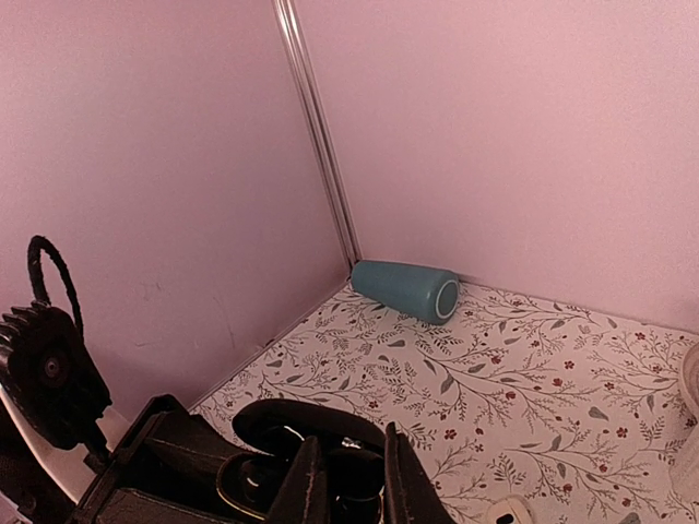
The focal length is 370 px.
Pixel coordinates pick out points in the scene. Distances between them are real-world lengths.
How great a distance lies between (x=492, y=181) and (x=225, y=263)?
508mm

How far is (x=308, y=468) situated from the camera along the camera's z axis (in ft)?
0.239

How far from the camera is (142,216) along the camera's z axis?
553 millimetres

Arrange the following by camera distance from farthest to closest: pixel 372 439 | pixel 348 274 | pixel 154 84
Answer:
pixel 348 274 > pixel 154 84 > pixel 372 439

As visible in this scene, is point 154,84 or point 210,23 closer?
point 154,84

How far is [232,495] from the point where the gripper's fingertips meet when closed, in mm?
45

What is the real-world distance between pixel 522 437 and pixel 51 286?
0.714m

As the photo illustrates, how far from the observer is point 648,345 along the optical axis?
0.448m

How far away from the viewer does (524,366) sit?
20.01 inches

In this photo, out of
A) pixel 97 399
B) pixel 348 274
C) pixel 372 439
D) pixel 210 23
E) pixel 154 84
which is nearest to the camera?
pixel 372 439

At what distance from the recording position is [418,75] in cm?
57.2

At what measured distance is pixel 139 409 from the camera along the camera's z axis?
0.586 metres

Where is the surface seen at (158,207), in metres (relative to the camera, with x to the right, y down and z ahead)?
(-0.326, -0.089, 0.573)

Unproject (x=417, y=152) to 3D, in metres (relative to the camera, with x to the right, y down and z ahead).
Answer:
(0.123, -0.198, 0.660)

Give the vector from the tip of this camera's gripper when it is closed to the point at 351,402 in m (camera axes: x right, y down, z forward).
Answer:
(-0.001, 0.164, 0.448)

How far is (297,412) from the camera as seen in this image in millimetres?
110

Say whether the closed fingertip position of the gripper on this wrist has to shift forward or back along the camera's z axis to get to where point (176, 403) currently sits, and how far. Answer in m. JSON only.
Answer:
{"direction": "forward", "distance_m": 0.070}

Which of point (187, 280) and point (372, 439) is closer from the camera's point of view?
point (372, 439)

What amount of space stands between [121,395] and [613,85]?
92.4 centimetres

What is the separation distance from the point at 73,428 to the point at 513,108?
1.983 feet

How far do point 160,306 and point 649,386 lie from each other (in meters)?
0.798

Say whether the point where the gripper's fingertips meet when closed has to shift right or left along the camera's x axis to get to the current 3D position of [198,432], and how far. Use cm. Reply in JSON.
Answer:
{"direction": "left", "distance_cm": 6.7}

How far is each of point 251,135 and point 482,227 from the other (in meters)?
0.467

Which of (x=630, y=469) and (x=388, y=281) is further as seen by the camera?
(x=388, y=281)

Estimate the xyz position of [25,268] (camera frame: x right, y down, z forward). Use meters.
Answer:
(-0.487, 0.012, 0.410)

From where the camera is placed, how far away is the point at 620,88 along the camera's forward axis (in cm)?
37.0

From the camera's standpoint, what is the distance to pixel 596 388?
428mm
